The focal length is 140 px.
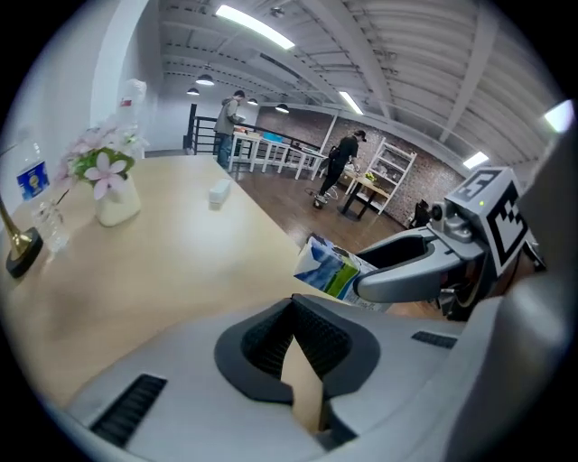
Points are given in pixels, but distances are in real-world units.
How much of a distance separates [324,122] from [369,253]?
5.894m

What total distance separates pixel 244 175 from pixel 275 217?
1435 millimetres

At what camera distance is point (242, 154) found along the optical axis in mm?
3250

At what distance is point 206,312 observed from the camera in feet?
0.458

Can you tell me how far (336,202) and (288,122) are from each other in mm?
4805

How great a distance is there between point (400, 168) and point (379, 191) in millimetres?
2027

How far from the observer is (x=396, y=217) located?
359.3cm

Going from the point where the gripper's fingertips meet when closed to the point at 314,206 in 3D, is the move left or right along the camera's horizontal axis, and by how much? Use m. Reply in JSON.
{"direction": "right", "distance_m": 0.426}

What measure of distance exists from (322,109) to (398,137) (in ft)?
9.706

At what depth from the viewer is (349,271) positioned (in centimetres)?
11.7

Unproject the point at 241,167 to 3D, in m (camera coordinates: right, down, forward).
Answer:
(-1.146, -1.427, 2.920)

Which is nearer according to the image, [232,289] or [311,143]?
[232,289]

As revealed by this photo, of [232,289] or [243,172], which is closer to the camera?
[232,289]

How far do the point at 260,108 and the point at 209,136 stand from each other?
494.8cm

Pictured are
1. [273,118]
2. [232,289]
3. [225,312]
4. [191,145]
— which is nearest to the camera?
[225,312]

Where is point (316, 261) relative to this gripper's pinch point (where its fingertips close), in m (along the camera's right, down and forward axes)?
(0.015, -0.023, 0.010)

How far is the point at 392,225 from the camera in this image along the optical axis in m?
3.196

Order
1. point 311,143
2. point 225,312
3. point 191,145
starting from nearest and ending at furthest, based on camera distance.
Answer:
point 225,312 → point 191,145 → point 311,143

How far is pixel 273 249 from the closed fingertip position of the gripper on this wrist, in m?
0.165

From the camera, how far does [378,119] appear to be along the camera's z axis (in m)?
3.061

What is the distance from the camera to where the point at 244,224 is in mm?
299

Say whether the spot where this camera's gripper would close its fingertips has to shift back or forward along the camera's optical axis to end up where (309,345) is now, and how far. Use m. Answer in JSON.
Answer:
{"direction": "back", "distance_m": 0.033}

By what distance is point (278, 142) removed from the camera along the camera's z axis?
2853mm

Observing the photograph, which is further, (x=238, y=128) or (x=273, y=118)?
(x=273, y=118)

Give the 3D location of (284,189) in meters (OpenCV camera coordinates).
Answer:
(-0.131, -0.774, 2.608)

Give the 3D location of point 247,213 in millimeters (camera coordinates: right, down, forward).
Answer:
(-111, -38, 335)

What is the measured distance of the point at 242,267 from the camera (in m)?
0.213
